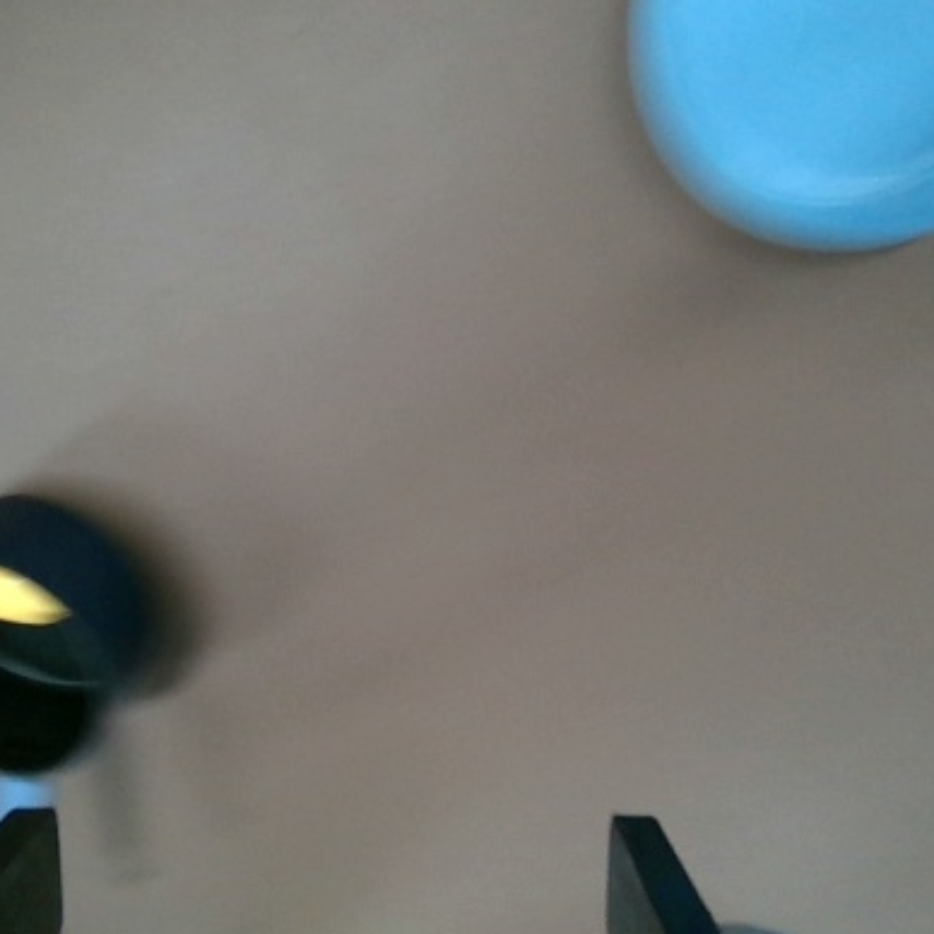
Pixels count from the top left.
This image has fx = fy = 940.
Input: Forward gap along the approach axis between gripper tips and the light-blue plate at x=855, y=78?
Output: 26.8 cm
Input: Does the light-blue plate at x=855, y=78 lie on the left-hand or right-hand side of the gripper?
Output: right
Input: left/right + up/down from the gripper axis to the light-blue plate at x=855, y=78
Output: right: 21.3 cm and up: 21.3 cm
